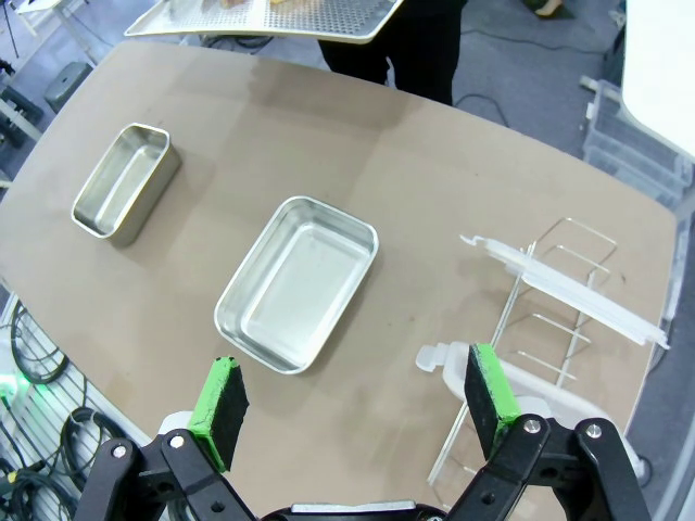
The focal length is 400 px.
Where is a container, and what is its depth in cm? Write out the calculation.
Position in the image: (278, 309)
Opposite edges: (251, 355), (338, 210)
Apparent span = sqrt((338 - 251)**2 + (355 - 210)**2) = 169 px
Physical span ~ 19.7 cm
Depth = focal length * physical span / apparent span = 400 * 19.7 / 169 = 46.6 cm
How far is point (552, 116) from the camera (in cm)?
151.9
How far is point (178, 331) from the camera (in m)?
0.48
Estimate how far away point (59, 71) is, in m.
1.98
